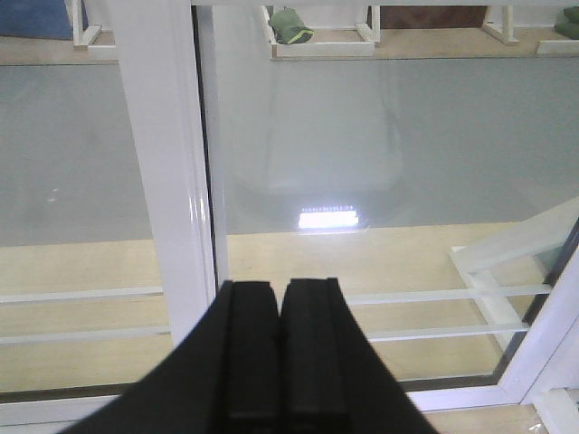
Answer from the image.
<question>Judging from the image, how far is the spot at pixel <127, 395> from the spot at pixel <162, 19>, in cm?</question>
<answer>42.5 centimetres</answer>
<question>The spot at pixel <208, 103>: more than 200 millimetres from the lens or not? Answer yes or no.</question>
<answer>yes</answer>
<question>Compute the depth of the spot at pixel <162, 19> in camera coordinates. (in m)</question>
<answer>0.435 metres</answer>
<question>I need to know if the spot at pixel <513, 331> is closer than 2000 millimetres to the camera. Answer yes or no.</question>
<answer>yes</answer>
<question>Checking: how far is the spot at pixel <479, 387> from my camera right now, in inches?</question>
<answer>37.6 inches</answer>
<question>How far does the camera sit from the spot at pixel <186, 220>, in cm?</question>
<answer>59.6 centimetres</answer>
